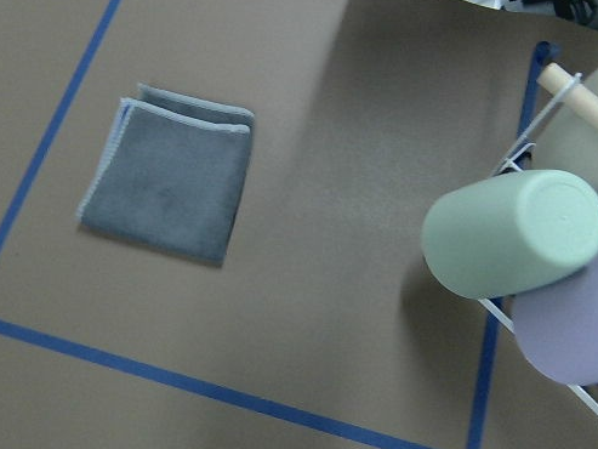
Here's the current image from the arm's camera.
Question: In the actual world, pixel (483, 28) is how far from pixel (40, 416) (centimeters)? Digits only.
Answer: 49.6

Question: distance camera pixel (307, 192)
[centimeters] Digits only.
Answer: 47.0

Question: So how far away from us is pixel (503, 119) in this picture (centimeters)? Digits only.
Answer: 48.7

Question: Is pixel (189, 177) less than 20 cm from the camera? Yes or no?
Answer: no

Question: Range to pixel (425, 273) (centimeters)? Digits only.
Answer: 44.7

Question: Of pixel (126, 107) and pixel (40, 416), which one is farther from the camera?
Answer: pixel (126, 107)

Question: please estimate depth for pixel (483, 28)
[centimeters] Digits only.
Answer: 51.6

